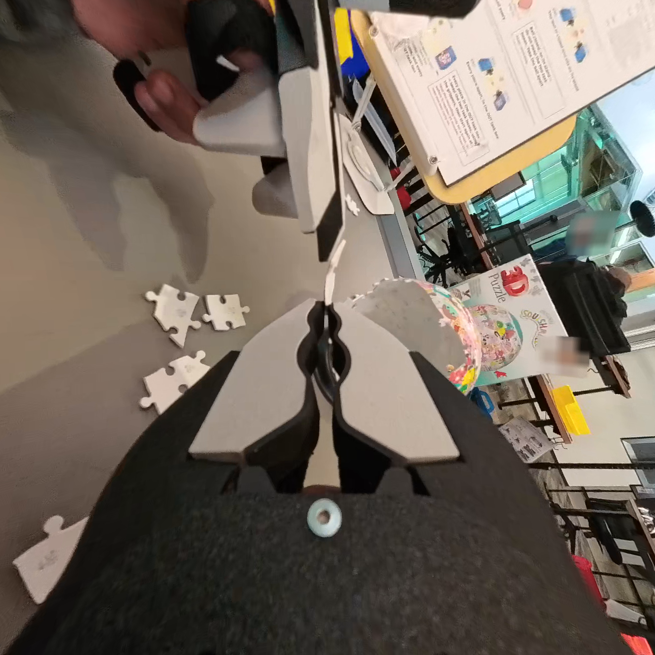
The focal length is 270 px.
camera range to the spot at <52, 25> ... 0.5 feet.
line length the spot at <624, 247> to the spot at <581, 433> ... 16.0 feet.
deeper object, the spot at <563, 397> vs the spot at <629, 231> ... The spot at <629, 231>.
the spot at <603, 452> distance from viewpoint ... 15.1 feet.
